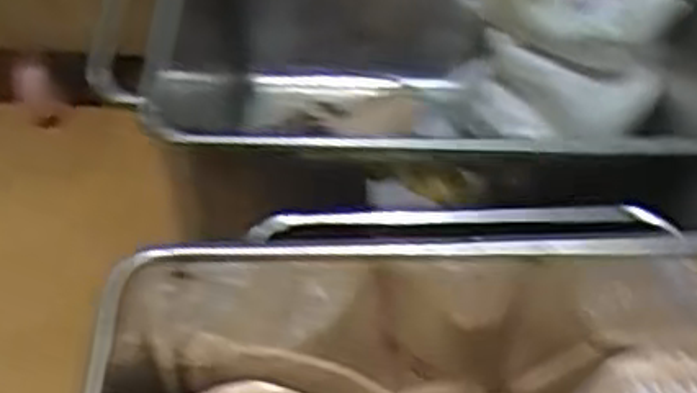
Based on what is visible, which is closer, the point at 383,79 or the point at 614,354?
the point at 614,354

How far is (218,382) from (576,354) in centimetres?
38.9

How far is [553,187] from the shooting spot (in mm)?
1050

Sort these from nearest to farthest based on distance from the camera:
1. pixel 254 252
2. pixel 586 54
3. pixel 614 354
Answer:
pixel 254 252, pixel 614 354, pixel 586 54

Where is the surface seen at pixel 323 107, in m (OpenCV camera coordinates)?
(-0.041, -0.146, 1.713)

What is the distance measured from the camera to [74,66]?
1779mm

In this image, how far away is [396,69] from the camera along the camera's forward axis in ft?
5.628

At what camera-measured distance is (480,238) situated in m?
0.953

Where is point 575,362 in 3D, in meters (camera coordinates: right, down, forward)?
(0.248, 0.181, 1.114)

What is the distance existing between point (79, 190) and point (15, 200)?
0.141m

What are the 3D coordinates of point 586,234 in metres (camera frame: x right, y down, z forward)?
(0.226, 0.037, 0.974)

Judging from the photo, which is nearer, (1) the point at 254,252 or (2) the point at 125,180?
(1) the point at 254,252

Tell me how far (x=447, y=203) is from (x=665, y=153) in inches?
8.68

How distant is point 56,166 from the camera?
1.879 meters

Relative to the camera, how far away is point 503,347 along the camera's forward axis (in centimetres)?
120.3

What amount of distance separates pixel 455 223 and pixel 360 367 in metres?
0.255

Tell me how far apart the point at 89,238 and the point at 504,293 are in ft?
2.870

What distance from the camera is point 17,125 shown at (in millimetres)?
1921

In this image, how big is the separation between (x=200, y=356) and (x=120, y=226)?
0.728 meters

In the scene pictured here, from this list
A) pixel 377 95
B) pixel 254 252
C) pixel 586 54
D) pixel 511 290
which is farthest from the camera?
pixel 377 95

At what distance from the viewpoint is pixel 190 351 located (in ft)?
3.585

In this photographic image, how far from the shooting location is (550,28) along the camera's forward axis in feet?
4.734
